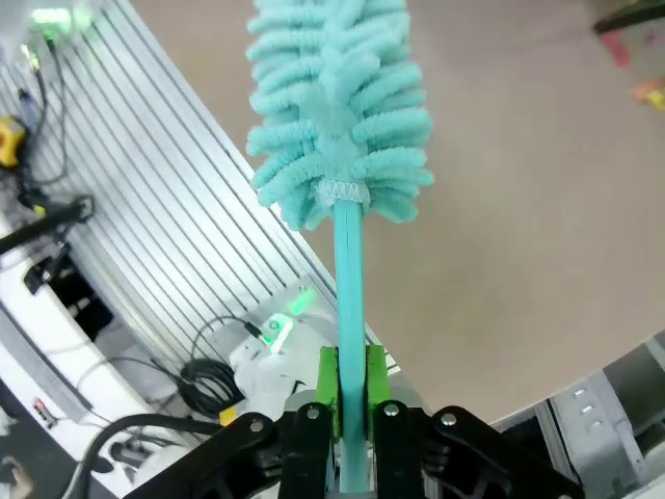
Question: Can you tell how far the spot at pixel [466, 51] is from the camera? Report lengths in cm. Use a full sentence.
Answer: In camera coordinates, the spot at pixel [466, 51] has a depth of 29.2 centimeters.

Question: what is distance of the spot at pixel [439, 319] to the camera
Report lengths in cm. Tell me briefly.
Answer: The depth of the spot at pixel [439, 319] is 40.8 centimeters.

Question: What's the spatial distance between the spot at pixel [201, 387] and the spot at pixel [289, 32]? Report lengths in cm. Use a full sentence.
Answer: distance from the spot at pixel [201, 387] to the spot at pixel [289, 32] is roughly 74.5 centimeters

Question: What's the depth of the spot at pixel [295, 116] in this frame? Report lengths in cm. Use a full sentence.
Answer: The estimated depth of the spot at pixel [295, 116] from the camera is 13.4 centimeters.

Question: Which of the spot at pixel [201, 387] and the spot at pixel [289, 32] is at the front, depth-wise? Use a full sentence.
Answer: Between the spot at pixel [289, 32] and the spot at pixel [201, 387], the nearer to the camera turns out to be the spot at pixel [289, 32].

